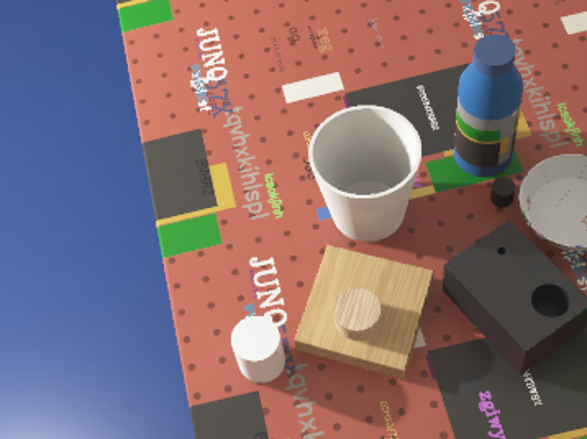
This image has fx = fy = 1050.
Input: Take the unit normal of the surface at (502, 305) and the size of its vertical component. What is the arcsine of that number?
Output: ~90°.
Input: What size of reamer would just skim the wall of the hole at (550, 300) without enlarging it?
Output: ~27 mm.
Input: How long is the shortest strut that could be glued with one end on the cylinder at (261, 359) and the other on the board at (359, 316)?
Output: ~10 mm.
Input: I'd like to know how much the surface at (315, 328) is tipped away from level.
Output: ~0°.
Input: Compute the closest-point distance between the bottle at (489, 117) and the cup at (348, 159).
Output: ~44 mm.
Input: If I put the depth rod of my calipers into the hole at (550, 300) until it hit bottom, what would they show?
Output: ~24 mm.
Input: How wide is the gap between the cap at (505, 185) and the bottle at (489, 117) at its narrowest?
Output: ~13 mm.
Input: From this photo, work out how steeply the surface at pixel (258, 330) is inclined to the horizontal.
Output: ~0°.
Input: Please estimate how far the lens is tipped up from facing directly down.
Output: ~31°.
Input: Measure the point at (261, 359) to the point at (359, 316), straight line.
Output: ~82 mm.
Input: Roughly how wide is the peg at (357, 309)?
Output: ~36 mm.
